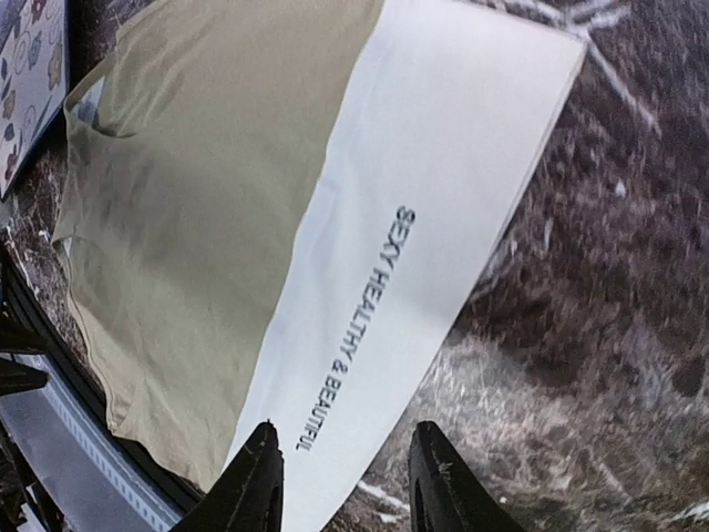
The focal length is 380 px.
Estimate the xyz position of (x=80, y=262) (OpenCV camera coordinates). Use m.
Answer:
(-0.205, -0.003, 0.246)

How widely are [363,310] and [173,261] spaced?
0.372ft

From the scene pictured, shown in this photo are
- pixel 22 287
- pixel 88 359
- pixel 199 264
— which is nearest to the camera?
pixel 199 264

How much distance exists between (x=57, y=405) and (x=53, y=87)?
0.329 meters

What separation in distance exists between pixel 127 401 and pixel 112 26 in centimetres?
28.0

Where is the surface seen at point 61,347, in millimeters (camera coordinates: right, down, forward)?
(-274, 79, 292)

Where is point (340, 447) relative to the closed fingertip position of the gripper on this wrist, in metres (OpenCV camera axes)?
(-0.002, 0.034, 0.073)

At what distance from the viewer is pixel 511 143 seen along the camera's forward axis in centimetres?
11.8

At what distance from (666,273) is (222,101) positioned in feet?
0.662

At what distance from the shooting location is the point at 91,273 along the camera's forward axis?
9.44 inches

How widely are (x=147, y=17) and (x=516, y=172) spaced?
231 mm

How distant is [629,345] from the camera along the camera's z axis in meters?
0.109

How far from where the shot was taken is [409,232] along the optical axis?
0.138 meters

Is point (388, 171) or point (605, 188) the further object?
point (388, 171)

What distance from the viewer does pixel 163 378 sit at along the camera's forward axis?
218mm

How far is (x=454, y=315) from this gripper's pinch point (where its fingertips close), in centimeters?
6.8

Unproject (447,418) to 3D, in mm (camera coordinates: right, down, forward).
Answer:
(42, 62, 143)

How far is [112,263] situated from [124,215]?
1.48 inches

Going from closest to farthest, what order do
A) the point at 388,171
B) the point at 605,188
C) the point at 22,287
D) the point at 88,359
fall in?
the point at 605,188 → the point at 388,171 → the point at 88,359 → the point at 22,287

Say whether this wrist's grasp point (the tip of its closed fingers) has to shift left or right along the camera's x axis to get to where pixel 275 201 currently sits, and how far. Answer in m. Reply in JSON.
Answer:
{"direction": "left", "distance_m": 0.030}

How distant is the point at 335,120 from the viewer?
0.470 feet

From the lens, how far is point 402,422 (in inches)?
5.98

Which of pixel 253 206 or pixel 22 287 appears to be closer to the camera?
pixel 253 206

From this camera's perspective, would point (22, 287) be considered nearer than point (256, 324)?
No

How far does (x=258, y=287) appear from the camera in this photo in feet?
0.562

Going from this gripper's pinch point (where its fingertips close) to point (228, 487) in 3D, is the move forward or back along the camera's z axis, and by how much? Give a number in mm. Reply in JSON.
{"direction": "back", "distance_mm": 32}

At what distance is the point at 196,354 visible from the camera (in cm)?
19.9
